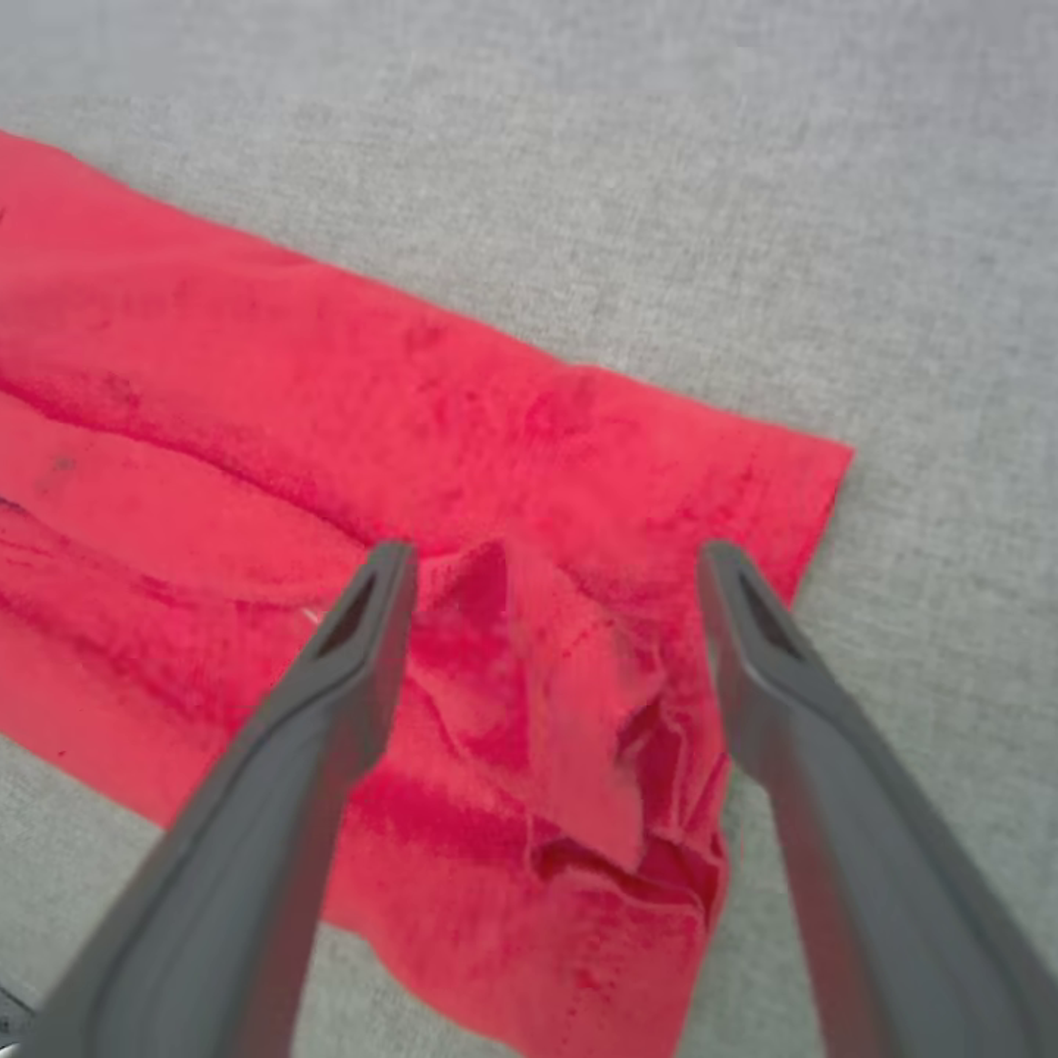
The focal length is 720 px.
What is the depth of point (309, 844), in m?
0.068
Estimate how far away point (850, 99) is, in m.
0.172
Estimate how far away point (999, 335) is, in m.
0.148
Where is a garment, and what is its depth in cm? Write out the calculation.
Location: (46, 428)
Edges: (84, 780), (283, 251)
Size in the image = √((283 - 84)² + (780 - 251)²) = 565 px
Real size ≈ 13.3 cm
Distance = focal length × real size / size in the image = 720 × 13.3 / 565 = 16.9 cm
